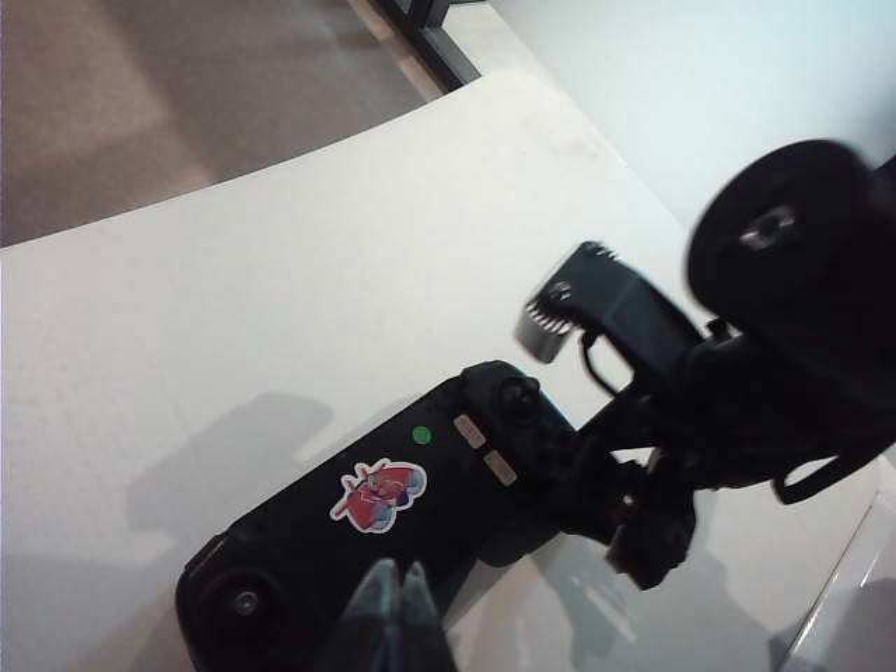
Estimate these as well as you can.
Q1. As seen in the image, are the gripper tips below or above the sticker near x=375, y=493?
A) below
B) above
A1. A

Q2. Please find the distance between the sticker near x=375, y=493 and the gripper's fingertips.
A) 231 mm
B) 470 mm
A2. A

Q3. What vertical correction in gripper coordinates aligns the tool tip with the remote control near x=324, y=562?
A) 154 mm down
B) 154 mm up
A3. A

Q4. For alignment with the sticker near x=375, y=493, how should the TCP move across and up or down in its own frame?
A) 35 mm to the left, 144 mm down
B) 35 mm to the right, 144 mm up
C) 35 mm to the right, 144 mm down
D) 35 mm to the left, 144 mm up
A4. A

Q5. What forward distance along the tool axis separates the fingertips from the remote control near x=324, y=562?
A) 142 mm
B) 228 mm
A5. A

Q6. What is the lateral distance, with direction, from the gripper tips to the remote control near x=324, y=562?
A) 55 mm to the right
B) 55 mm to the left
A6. B

